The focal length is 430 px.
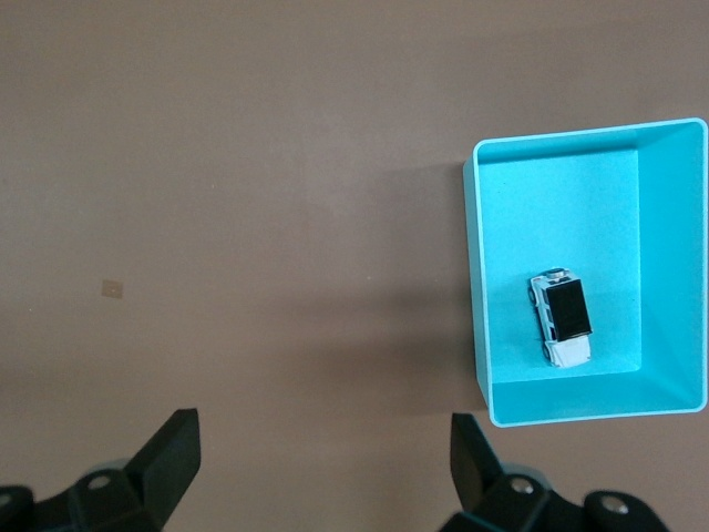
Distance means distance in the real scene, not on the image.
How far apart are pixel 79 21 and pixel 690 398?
0.87 m

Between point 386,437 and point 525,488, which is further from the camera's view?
point 386,437

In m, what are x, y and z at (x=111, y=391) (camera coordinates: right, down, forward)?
(-0.349, 0.176, 0.604)

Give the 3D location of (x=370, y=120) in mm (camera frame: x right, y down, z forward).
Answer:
(17, -189, 548)

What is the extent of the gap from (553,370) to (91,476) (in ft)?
1.92

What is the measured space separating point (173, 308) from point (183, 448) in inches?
19.33

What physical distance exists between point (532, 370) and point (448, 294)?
15.7cm

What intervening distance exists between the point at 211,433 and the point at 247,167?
0.38 meters

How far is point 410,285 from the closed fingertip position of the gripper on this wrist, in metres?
0.42

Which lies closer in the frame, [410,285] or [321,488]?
[410,285]

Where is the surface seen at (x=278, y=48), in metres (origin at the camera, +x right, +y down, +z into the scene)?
(-0.100, -0.279, 0.541)

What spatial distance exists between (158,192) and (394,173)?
31.3 cm

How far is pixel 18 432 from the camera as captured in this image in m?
0.62

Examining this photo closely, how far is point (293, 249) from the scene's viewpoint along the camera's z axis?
57.1cm

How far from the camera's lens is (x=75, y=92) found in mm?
555

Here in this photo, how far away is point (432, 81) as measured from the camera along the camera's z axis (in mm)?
539

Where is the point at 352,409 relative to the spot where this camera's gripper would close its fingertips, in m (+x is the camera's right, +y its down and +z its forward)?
(0.005, 0.137, 0.431)

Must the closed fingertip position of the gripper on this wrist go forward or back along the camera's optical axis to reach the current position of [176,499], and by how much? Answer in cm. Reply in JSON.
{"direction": "back", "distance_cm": 3.5}

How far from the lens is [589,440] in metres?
0.59

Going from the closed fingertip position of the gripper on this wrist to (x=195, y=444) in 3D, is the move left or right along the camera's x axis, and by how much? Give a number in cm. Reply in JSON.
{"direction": "left", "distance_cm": 4.5}

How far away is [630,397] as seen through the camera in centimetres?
51.1

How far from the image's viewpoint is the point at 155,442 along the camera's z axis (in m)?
0.13

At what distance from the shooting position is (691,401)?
48.0 centimetres

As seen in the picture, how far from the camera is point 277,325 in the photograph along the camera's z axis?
58.4cm
